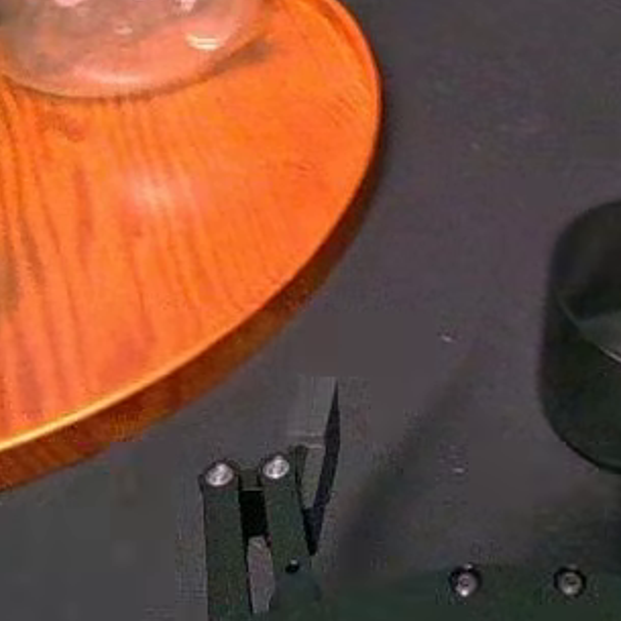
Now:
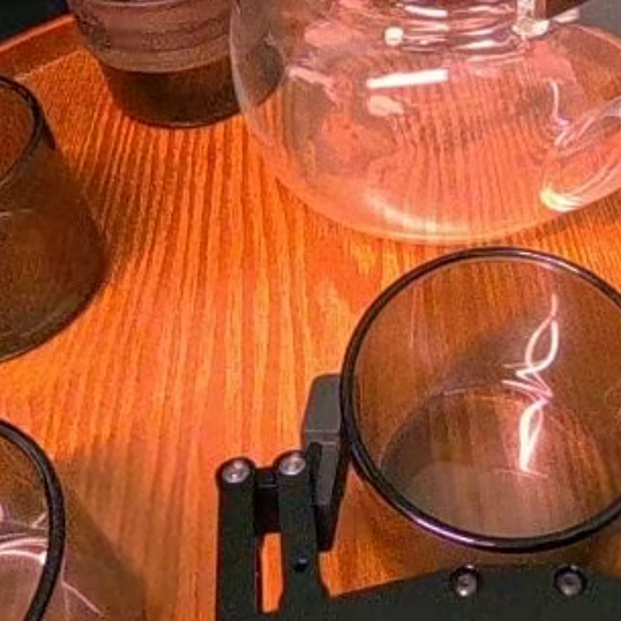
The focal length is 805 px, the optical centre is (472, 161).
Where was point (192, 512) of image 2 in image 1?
out of view
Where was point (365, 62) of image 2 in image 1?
out of view
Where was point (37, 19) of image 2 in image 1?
out of view
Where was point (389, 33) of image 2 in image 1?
out of view
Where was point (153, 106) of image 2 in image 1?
out of view
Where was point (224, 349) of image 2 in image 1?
out of view
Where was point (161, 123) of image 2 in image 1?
out of view
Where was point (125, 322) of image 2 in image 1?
out of view
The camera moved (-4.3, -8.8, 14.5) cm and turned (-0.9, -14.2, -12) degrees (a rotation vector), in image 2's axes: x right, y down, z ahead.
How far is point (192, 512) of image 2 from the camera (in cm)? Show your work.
Match in image 1: out of view, so can't triangulate
Depth ≈ 20.5 cm
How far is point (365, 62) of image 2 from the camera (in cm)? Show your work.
Match in image 1: out of view, so can't triangulate
Depth ≈ 23.1 cm
